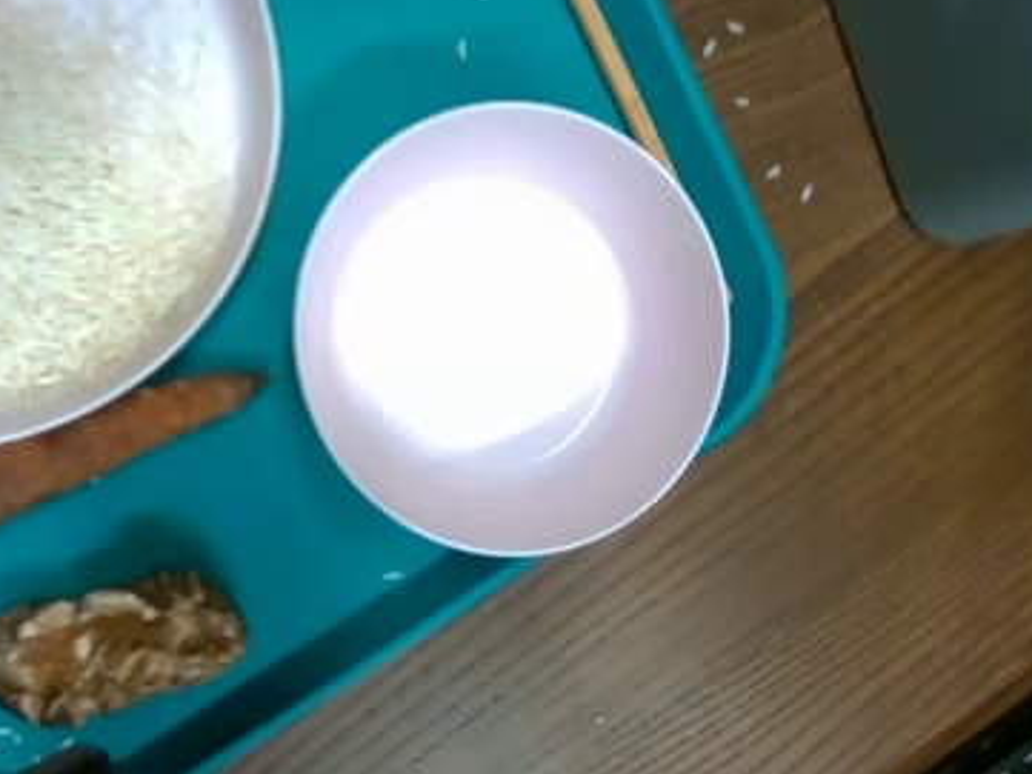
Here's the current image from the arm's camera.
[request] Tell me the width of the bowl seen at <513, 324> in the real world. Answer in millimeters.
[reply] 119 mm
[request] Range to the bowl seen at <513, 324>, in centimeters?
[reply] 29 cm
